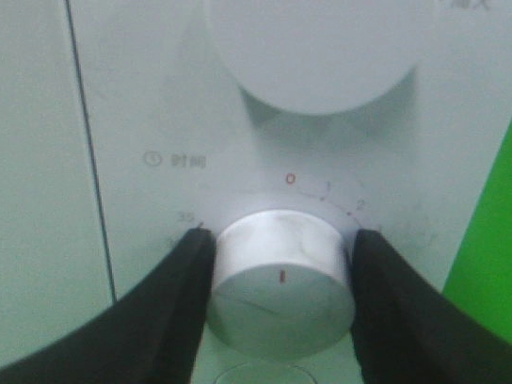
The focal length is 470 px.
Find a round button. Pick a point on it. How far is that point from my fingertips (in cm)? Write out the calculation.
Where the fingertips would meet: pixel (281, 262), depth ≈ 12.0 cm
Round button: pixel (321, 17), depth ≈ 7.7 cm
Forward = object depth − fingertip depth = 7.7 − 12.0 = -4.3 cm
Right of the fingertips ≈ 0.6 cm
Down from the fingertips ≈ -5.1 cm
Distance = √(forward² + right² + down²) = √((-4.3)² + 0.6² + (-5.1)²) = 6.7 cm
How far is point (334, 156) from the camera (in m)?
0.109
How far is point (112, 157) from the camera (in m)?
0.110
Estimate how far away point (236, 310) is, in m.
0.112
